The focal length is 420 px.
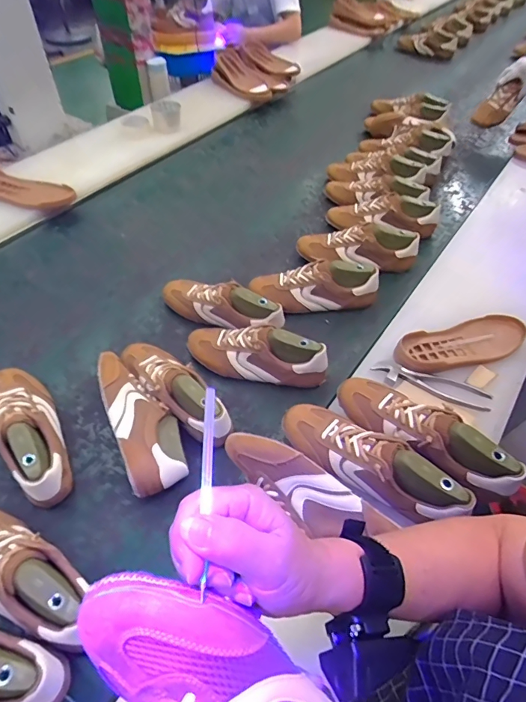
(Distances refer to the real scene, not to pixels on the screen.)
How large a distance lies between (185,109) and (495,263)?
1.094 meters

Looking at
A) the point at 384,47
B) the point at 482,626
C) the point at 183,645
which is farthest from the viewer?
the point at 384,47

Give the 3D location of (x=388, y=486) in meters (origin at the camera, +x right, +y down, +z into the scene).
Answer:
(0.160, 0.172, 0.538)

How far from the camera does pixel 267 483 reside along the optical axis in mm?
539

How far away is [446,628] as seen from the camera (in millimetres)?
295

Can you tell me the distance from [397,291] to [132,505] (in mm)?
696

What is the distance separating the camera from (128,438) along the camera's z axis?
62.7cm

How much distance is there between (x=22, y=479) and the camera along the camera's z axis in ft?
1.928

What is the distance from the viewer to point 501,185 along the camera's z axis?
44.76 inches

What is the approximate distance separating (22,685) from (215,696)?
34.2 cm

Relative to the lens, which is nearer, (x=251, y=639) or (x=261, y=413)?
(x=251, y=639)

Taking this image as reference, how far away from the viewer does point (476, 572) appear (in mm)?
325

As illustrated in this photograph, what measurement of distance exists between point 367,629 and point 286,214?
3.404 ft

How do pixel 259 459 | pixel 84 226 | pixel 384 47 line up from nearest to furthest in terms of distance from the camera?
pixel 259 459
pixel 84 226
pixel 384 47

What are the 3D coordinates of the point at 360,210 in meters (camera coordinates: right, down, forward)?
(0.248, -0.359, 1.084)

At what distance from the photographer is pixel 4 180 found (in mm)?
1092

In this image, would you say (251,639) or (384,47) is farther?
(384,47)

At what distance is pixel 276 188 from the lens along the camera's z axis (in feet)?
4.259

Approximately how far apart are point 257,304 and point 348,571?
0.582 meters

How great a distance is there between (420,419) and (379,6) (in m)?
2.514

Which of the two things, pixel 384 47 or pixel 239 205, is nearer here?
pixel 239 205

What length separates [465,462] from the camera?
0.566m

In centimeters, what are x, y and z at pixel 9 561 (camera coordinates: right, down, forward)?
(-30.3, 25.1, 49.8)
